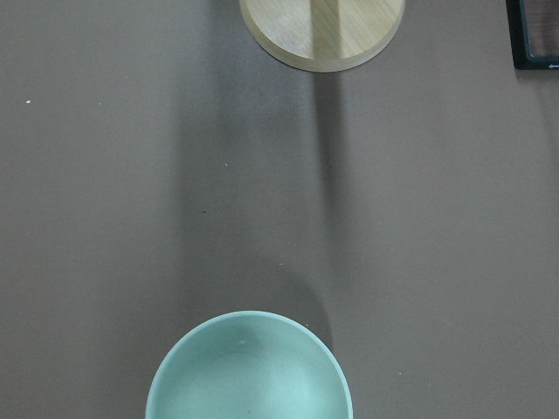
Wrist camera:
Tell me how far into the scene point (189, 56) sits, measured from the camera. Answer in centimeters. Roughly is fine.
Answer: Roughly 36 cm.
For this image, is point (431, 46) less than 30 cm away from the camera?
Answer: No.
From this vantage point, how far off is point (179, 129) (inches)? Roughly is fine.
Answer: Roughly 14 in.
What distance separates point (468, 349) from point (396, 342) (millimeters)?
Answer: Roughly 59 mm.
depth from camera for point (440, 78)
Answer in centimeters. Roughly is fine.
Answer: Roughly 36 cm.
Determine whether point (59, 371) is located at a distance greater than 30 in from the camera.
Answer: No.
